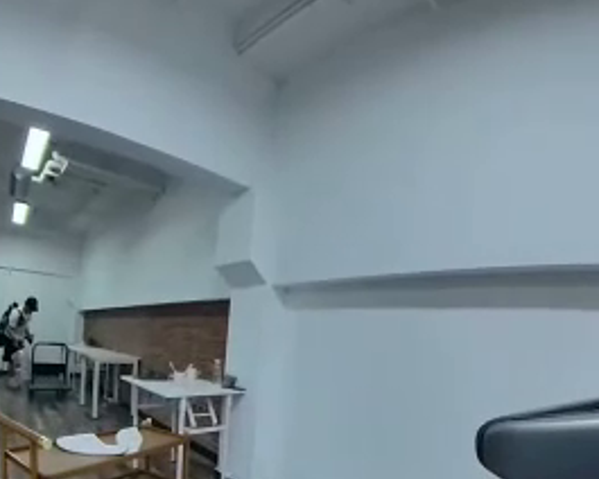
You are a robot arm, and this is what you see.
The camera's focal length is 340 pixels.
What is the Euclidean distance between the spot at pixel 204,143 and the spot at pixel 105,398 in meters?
4.18 metres
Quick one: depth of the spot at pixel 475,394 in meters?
1.36 metres
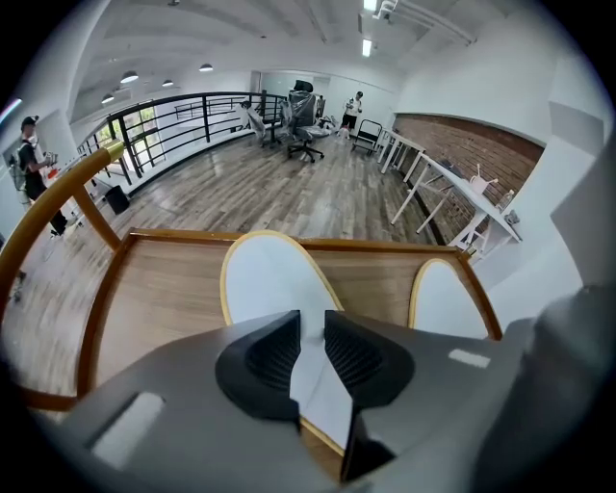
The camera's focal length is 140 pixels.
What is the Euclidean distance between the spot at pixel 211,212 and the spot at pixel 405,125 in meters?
4.78 metres
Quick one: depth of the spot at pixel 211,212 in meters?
1.10 metres
